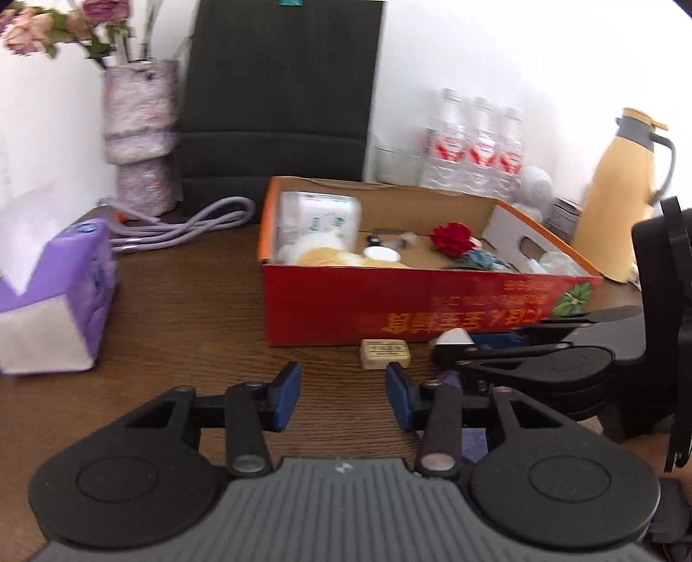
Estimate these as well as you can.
**Question:** What is the distance between the camera and the wooden table near column 186, row 311 (centimetres)?
**Answer:** Approximately 25.0 centimetres

**Question:** Could you estimate how far the spot at column 465, row 156 is from the camera (centimetres)?
**Answer:** Approximately 47.0 centimetres

**Question:** If I drew a straight line from the wooden table near column 186, row 311 to the spot at column 197, row 384, how long would it be (centimetres)?
**Answer:** Approximately 8.2 centimetres

**Question:** What is the direct line distance between the spot at column 272, row 89 and the spot at column 590, row 254 (centimetres)?
**Answer:** Approximately 56.2 centimetres

**Question:** What's the as-the-crow-flies distance from the spot at column 583, row 197 to the spot at column 476, row 138 (centimetres)?
**Answer:** Approximately 36.5 centimetres

**Question:** The spot at column 465, row 156 to the spot at column 331, row 360, how far (centimetres)?
**Answer:** Approximately 41.6 centimetres

